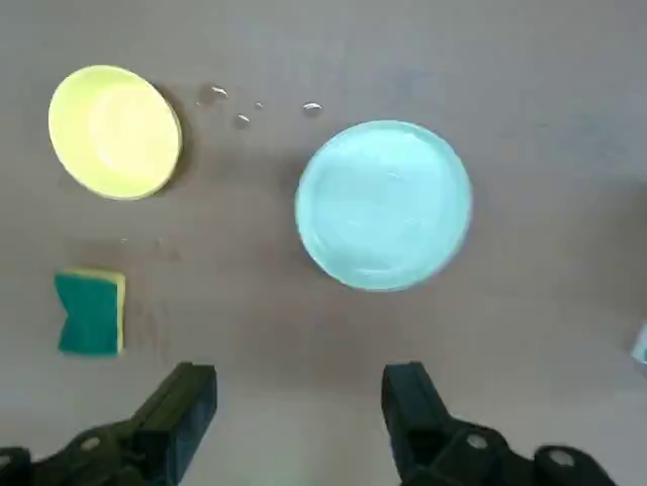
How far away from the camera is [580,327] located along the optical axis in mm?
484

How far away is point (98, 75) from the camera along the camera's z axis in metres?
0.352

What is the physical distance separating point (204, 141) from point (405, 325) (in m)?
0.315

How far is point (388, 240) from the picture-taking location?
1.448ft

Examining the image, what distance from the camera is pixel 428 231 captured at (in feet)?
1.430

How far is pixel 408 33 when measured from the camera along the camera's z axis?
37.6 cm

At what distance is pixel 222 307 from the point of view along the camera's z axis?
472 mm

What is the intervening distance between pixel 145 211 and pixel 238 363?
0.719 ft

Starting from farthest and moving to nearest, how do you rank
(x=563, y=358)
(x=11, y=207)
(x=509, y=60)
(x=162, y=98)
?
(x=563, y=358), (x=11, y=207), (x=509, y=60), (x=162, y=98)

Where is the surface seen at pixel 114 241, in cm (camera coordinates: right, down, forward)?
(-24.2, -0.7, 44.4)

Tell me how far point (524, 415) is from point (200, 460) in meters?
0.457

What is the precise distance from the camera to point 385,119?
0.403m

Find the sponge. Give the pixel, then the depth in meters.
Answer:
(91, 311), 0.447 meters

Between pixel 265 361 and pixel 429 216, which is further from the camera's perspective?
pixel 265 361

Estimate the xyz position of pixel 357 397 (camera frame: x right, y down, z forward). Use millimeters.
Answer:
(41, 199, 517)

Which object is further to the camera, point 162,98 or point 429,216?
point 429,216

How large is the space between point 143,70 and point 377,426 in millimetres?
514

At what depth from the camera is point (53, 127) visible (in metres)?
0.358
